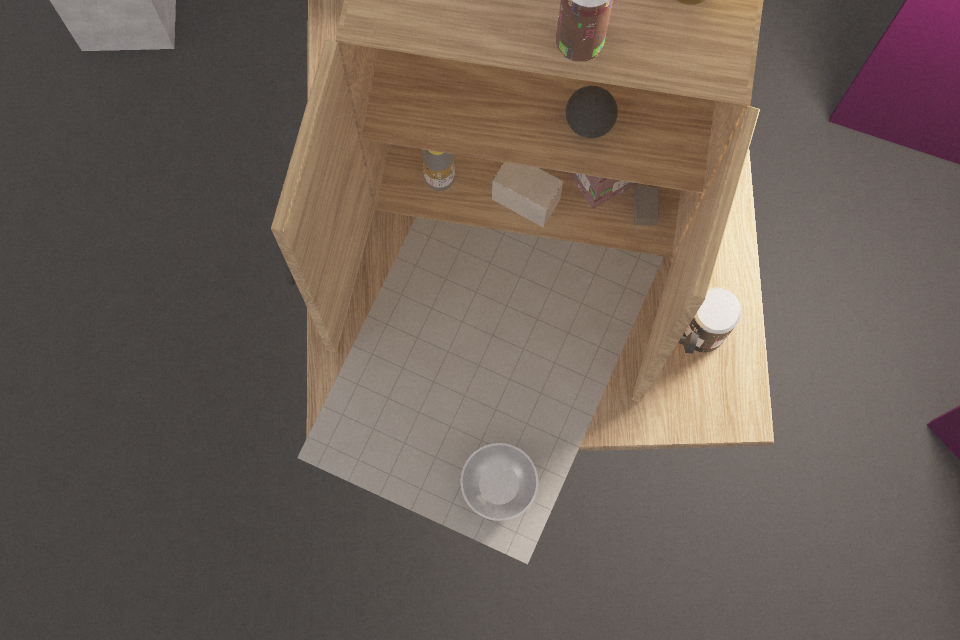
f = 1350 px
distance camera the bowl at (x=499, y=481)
Approximately 1.92m.
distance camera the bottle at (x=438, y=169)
Approximately 1.94m.
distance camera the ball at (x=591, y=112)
Approximately 1.69m.
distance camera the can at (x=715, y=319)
Approximately 1.86m.
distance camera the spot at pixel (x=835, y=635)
Approximately 2.66m.
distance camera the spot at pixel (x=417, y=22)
Approximately 1.48m.
